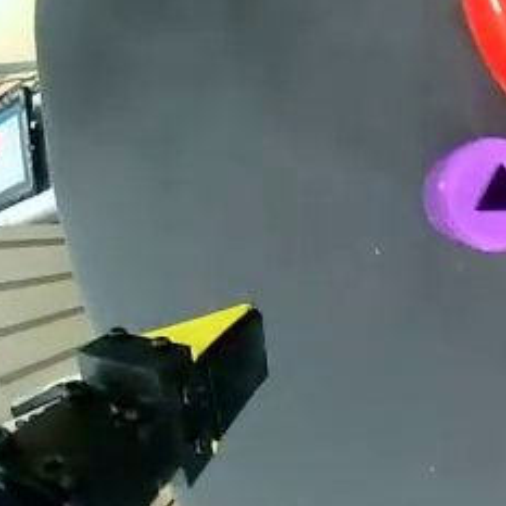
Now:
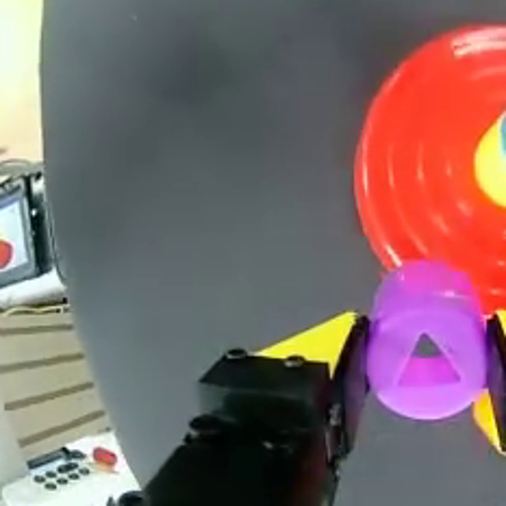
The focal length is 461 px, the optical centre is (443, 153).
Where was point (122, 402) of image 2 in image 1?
[107, 304]
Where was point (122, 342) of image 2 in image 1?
[110, 212]
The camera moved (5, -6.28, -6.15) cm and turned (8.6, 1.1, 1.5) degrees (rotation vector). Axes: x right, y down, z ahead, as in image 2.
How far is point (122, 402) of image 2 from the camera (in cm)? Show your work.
In image 1: (107, 304)
Lens distortion: too large to triangulate
Estimated depth ≈ 20.3 cm
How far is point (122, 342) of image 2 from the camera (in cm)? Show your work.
In image 1: (110, 212)
Lens distortion: too large to triangulate
Estimated depth ≈ 21.4 cm
